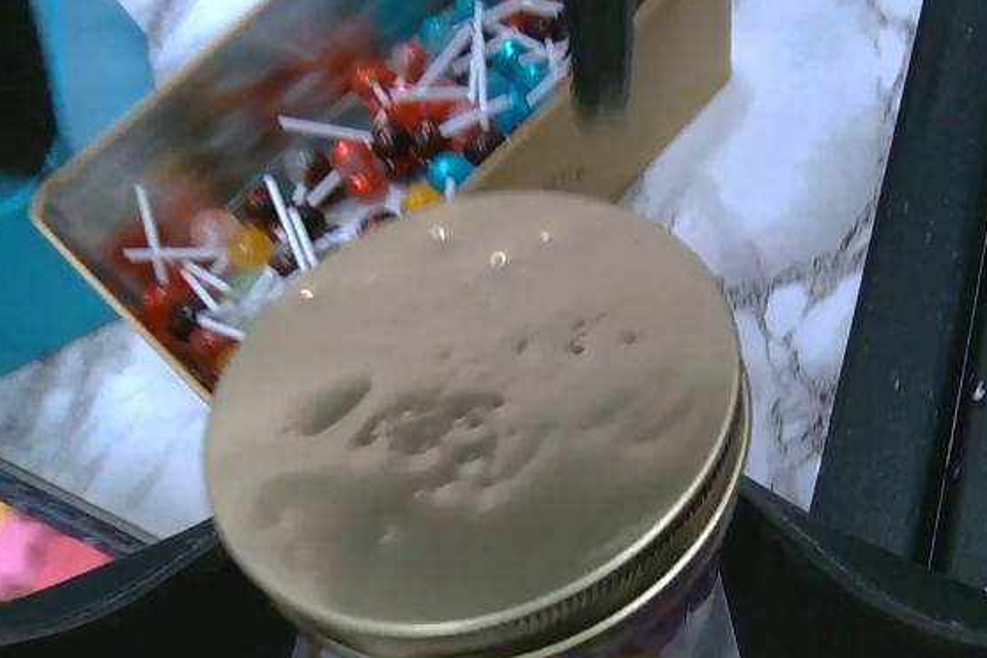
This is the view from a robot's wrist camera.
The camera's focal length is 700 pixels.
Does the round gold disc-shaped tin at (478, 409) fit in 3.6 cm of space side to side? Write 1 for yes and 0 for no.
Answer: 0
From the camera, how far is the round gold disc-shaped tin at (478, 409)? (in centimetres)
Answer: 9.5 cm from the camera.
